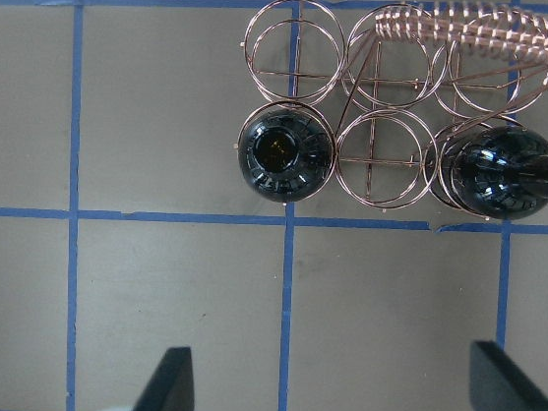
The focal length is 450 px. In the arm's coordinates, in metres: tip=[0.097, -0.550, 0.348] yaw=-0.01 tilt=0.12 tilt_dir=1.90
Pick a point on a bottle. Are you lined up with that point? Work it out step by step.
Bottle: at (501, 171)
Spot straight below the gripper: (319, 244)
Error right in the image: about 0.127 m
Error up in the image: about 0.070 m
Image right, in the arm's axes = (cos(yaw), sin(yaw)) = (cos(-0.01), sin(-0.01)) = (1.000, -0.010)
Image up, in the arm's axes = (-sin(yaw), cos(yaw)) = (0.010, 1.000)
Move = error right * image right + error up * image up = 0.127 * (1.000, -0.010) + 0.070 * (0.010, 1.000) = (0.128, 0.069) m
Target = tip + move = (0.097, -0.550) + (0.128, 0.069) = (0.225, -0.481) m
Distance to move = sqrt(0.128^2 + 0.069^2) = 0.145 m
Lined up (within 0.02 m)? 0.145 >= 0.02, so no
